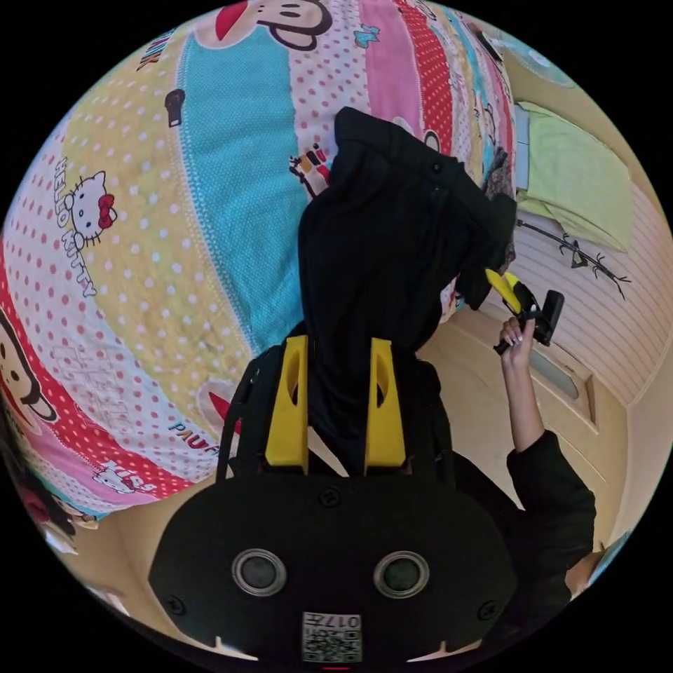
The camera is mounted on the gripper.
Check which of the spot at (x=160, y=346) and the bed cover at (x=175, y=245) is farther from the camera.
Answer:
spot at (x=160, y=346)
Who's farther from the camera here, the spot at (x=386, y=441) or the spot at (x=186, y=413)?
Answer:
spot at (x=186, y=413)
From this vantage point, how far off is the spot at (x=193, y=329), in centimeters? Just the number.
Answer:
14.8
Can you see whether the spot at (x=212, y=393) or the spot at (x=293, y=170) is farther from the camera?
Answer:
spot at (x=212, y=393)
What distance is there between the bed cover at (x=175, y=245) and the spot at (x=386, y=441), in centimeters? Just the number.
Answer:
18.3
